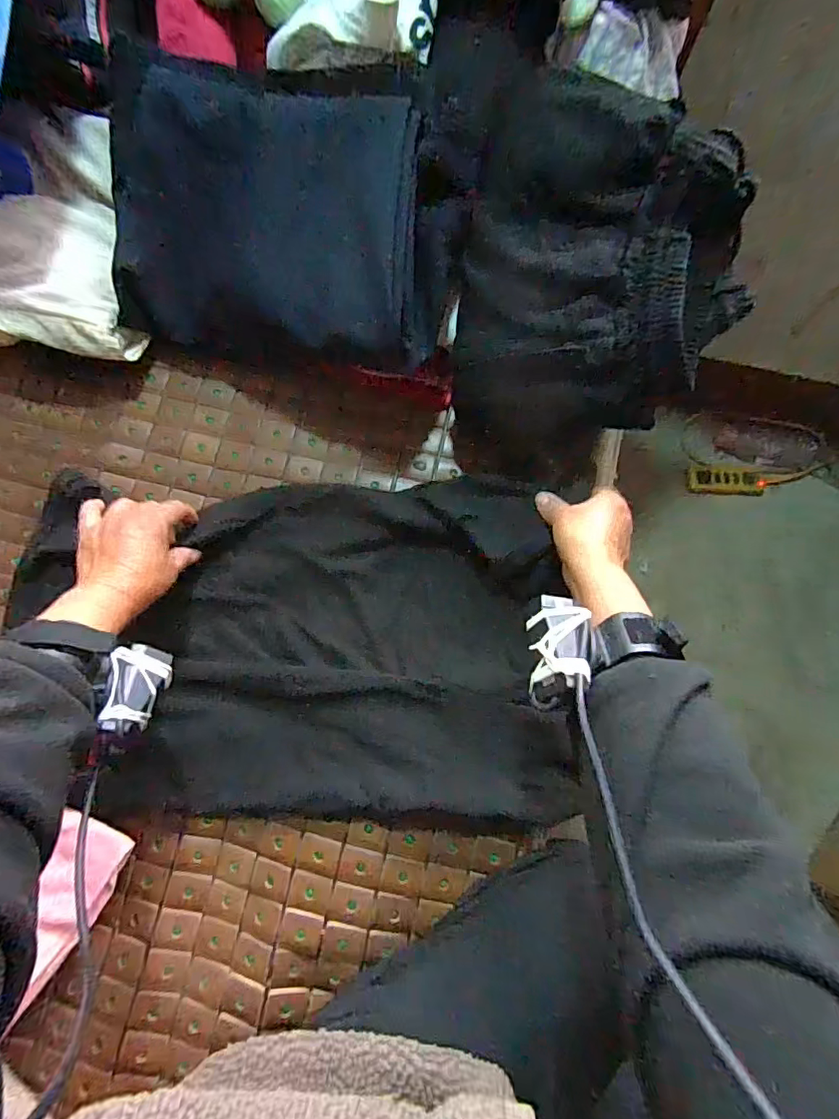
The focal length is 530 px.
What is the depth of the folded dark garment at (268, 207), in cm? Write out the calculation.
Endpoints: (114, 211), (467, 211)
True size ~ 32.9 cm
Size in the image = 467 - 114 = 353 px
Distance from the camera = focal length * true size / size in the image = 530 * 32.9 / 353 = 49.4 cm
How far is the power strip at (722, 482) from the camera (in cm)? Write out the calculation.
Endpoints: (686, 479), (767, 483)
True size ~ 19.1 cm
Size in the image = sqrt((767 - 686)**2 + (483 - 479)**2) = 81 px
Distance from the camera = focal length * true size / size in the image = 530 * 19.1 / 81 = 125.0 cm
